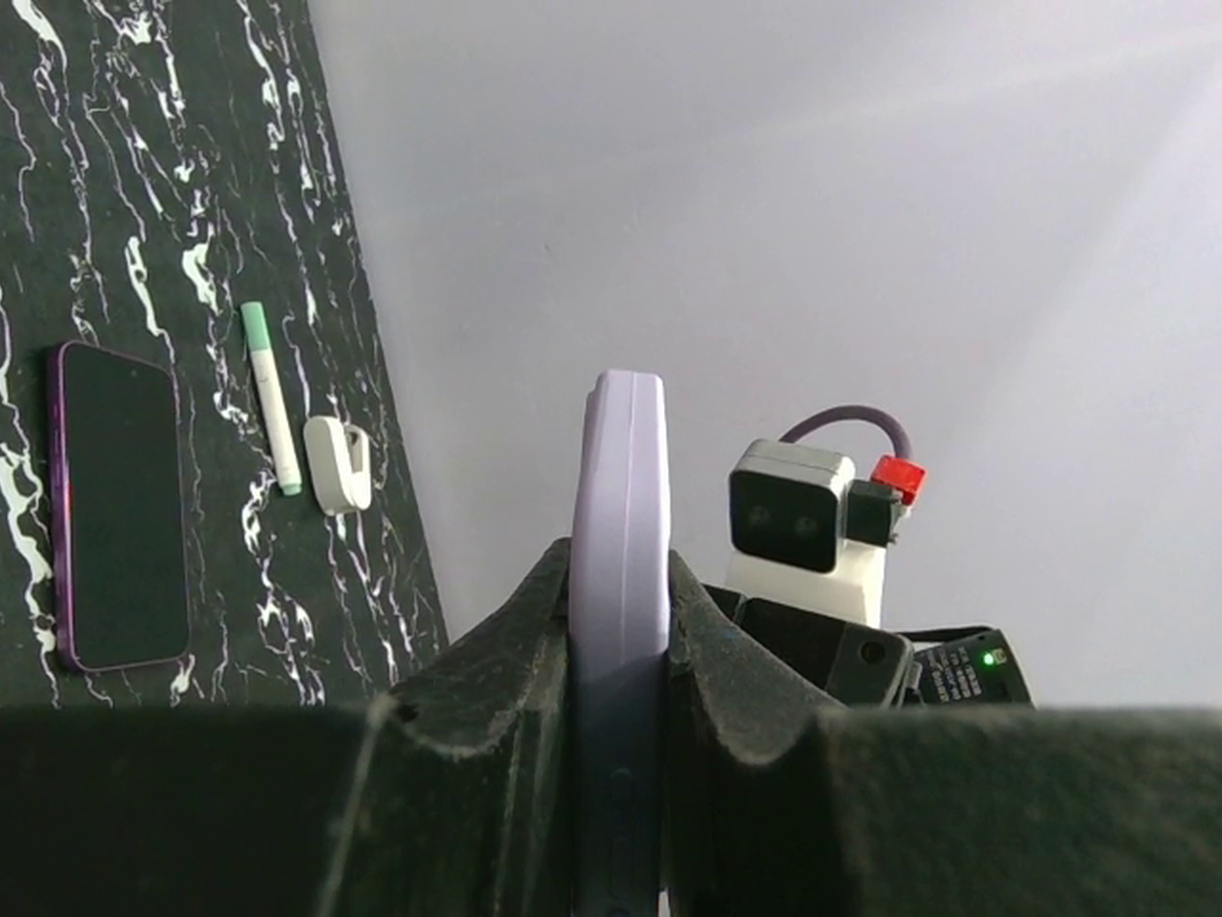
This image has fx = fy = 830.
<question>What's the biggest dimension of the dark purple-edged phone? Round it. Tell me briefly.</question>
<answer>6 inches end to end.</answer>
<question>Next: the white clip or the dark purple-edged phone, which is closer to the camera? Tell me briefly.</question>
<answer>Going with the dark purple-edged phone.</answer>
